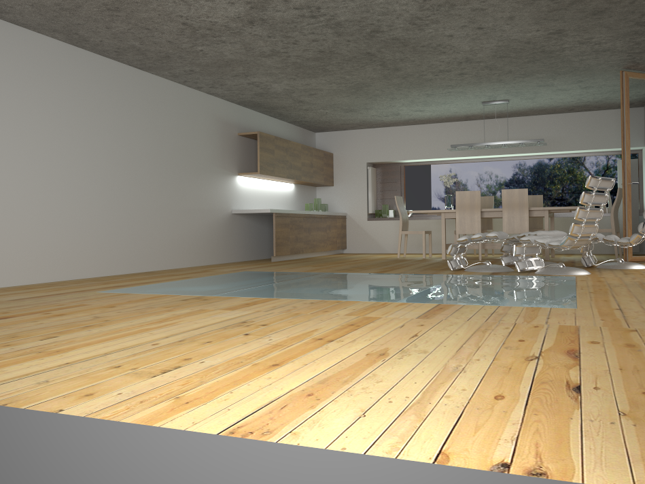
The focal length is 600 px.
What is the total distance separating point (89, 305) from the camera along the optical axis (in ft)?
13.4

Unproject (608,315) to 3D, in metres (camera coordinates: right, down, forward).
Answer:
(1.57, 0.40, 3.29)

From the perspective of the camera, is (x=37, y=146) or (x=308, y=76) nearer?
(x=37, y=146)

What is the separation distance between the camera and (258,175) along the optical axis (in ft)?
31.2

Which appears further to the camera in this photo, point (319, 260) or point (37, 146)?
point (319, 260)

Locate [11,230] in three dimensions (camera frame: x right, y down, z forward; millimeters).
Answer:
(-2881, -105, 5615)

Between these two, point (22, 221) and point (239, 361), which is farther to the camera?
point (22, 221)

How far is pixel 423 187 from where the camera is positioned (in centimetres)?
1181

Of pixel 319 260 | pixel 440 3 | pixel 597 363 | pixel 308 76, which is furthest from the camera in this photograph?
pixel 319 260

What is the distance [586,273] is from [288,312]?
12.2 ft

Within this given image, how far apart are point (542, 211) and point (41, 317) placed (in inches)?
276

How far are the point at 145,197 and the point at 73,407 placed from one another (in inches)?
232

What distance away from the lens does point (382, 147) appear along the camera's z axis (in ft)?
38.2

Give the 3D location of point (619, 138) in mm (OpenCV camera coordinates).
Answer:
(5017, -1750, 10058)

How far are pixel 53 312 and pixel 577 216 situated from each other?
4.66 meters

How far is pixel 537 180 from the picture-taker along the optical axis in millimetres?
10981

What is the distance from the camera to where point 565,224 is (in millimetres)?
10419

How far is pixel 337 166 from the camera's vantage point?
12.0 meters

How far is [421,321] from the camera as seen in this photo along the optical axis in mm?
3185

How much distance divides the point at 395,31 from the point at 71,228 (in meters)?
3.87

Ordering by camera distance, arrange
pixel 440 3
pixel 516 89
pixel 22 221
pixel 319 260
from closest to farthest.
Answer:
1. pixel 440 3
2. pixel 22 221
3. pixel 516 89
4. pixel 319 260

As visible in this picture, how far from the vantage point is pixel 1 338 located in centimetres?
285

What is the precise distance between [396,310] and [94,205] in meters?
4.24
